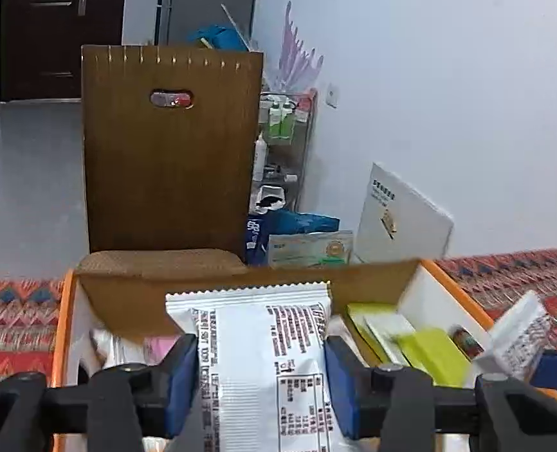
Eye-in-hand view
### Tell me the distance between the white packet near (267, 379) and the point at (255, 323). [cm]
2.0 cm.

